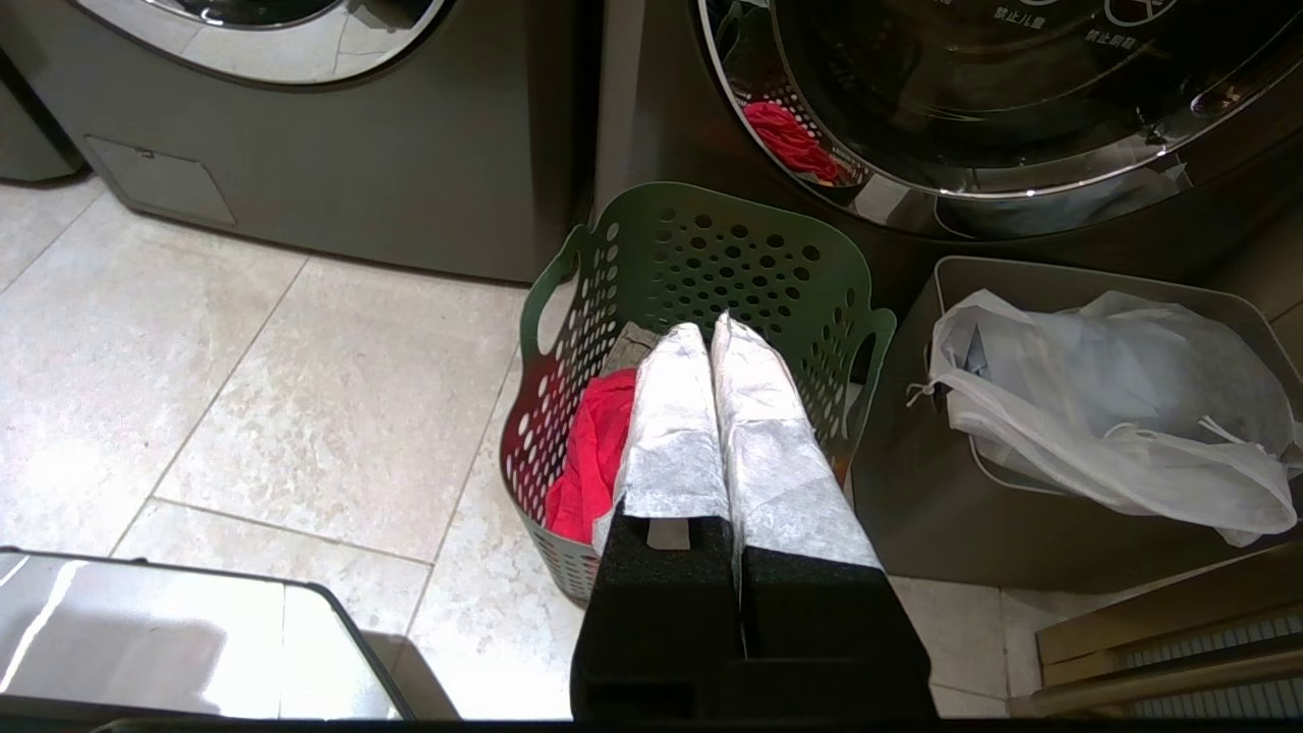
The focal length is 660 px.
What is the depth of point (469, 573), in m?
0.735
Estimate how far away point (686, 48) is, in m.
0.592
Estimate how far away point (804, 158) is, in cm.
64.0
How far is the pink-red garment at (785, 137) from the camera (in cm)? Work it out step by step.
Physical size ≈ 10.9 cm
Edges: (754, 103), (827, 182)
Size in pixels = √((827 − 754)² + (182 − 103)²) = 108 px
Depth = focal length × physical size ÷ size in pixels = 660 × 10.9 ÷ 108 = 66.6 cm
